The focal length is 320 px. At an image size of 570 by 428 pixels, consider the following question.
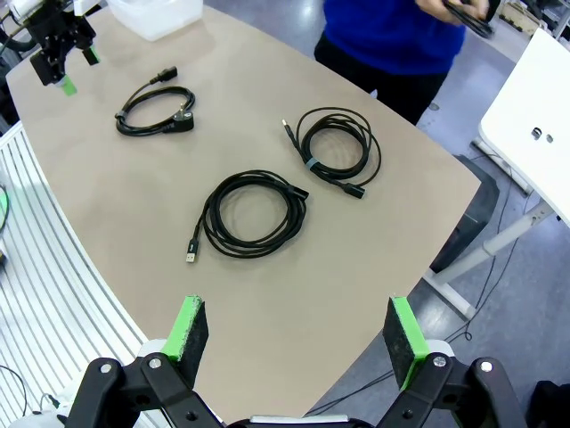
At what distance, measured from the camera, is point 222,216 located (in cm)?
48.7

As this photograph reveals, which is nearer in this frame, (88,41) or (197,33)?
(88,41)

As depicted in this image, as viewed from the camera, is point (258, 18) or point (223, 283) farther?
point (258, 18)

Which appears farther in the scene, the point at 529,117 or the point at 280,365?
the point at 529,117

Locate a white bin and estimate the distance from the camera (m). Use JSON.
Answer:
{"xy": [156, 13], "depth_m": 0.606}

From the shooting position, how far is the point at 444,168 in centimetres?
55.0

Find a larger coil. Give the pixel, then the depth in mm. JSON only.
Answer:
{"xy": [249, 215], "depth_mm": 490}

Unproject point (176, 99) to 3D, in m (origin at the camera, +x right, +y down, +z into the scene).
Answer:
(-0.220, -0.243, 0.590)

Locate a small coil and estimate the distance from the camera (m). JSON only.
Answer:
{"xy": [336, 146], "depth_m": 0.556}

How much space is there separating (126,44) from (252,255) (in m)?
0.67

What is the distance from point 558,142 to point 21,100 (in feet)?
4.80

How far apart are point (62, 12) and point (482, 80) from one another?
280.3 centimetres

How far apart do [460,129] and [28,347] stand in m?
2.33

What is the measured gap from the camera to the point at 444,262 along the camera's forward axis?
50.51 inches

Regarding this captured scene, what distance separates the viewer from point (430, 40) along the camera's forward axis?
598 millimetres

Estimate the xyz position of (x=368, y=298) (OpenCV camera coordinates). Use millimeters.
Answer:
(118, 111, 445)

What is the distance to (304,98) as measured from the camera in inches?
23.69

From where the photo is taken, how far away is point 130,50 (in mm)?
668

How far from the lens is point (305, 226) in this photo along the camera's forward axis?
487mm

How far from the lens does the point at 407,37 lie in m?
0.61
